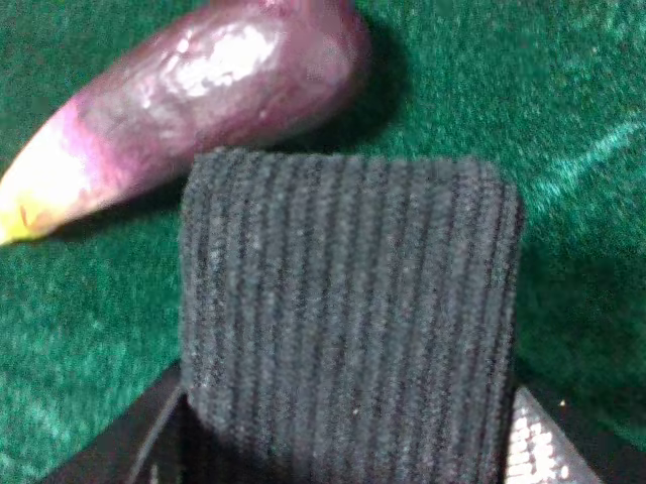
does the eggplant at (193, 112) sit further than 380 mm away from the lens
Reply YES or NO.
NO.
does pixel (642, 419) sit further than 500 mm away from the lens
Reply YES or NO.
NO.
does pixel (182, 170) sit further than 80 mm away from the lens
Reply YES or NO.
YES.
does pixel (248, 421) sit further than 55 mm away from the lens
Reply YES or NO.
YES.
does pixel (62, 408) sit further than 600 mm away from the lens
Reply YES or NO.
NO.
